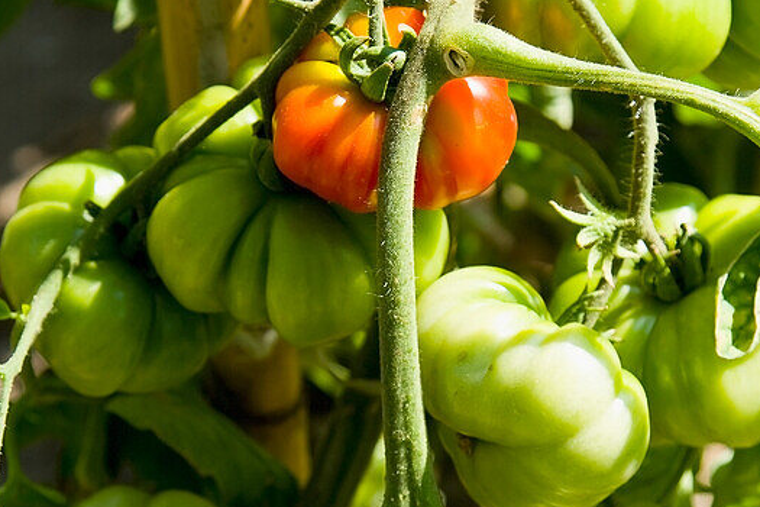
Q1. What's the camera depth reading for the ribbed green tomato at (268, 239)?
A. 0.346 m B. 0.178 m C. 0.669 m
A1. C

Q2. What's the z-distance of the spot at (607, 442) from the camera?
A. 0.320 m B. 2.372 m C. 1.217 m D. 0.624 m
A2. D

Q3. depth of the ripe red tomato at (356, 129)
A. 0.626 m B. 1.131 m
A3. A

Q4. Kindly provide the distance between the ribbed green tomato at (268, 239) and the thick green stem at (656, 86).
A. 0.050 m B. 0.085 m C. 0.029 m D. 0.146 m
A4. D

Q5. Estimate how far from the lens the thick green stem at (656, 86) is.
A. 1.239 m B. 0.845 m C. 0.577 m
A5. C

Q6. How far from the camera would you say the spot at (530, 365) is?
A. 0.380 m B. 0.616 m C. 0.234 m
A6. B

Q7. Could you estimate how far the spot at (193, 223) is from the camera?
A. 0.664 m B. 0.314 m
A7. A

